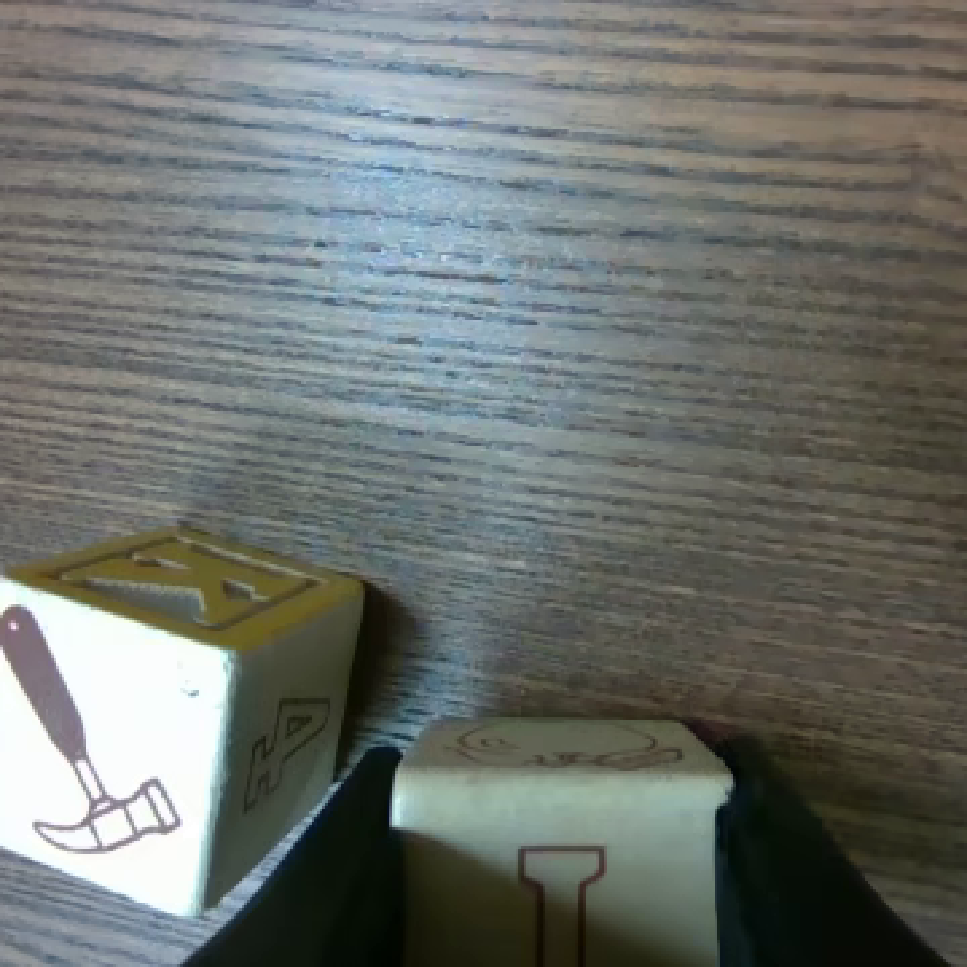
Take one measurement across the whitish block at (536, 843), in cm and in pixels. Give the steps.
True span: about 2.7 cm
Edges: (404, 843), (713, 843)
Span in pixels = 713 - 404 = 309 px
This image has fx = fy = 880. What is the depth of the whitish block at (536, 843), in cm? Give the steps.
Depth = focal length * true span / span in pixels = 880 * 2.7 / 309 = 7.7 cm
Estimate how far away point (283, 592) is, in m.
0.10
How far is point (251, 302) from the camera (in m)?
0.11
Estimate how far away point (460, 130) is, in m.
0.10
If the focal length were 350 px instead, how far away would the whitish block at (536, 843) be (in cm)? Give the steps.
Depth = focal length * true span / span in pixels = 350 * 2.7 / 309 = 3.1 cm
